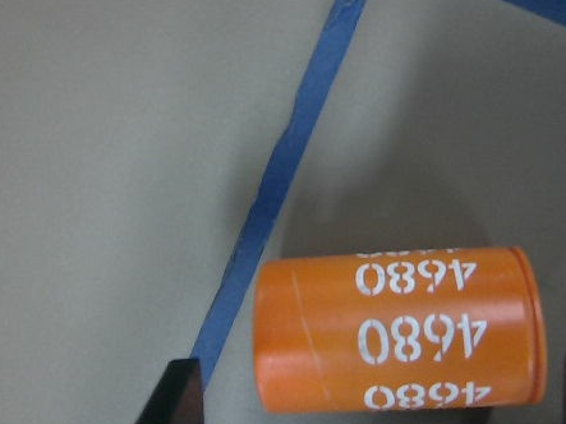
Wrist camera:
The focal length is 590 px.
The end effector points straight at the orange cylinder @ <397, 332> after shifting 0.01 m to the right and 0.01 m up.
